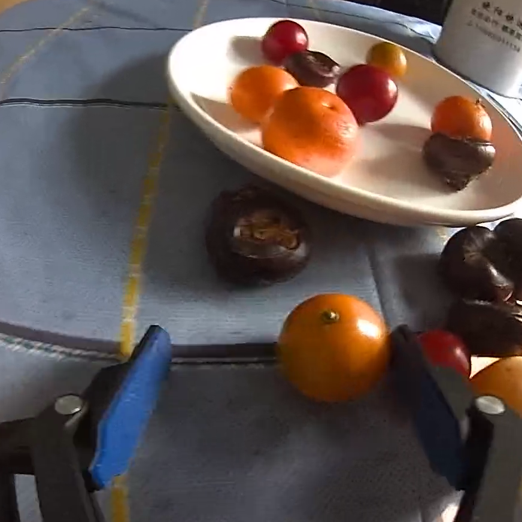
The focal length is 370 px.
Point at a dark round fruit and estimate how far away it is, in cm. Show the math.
Position in the image: (258, 240)
Edge pixels: (206, 247), (305, 222)
Span in the image = sqrt((305 - 206)^2 + (247 - 222)^2) = 102 px
Actual span: about 4.1 cm
Distance from the camera = focal length * actual span / span in the image = 370 * 4.1 / 102 = 14.9 cm
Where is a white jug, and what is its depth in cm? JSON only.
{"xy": [500, 18], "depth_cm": 33.7}
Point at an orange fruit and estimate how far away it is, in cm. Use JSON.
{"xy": [509, 372], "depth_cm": 10.9}
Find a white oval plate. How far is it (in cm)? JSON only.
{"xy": [491, 199], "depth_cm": 19.3}
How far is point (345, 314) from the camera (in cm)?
10.9
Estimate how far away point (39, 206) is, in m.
0.155
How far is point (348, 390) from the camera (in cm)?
10.5
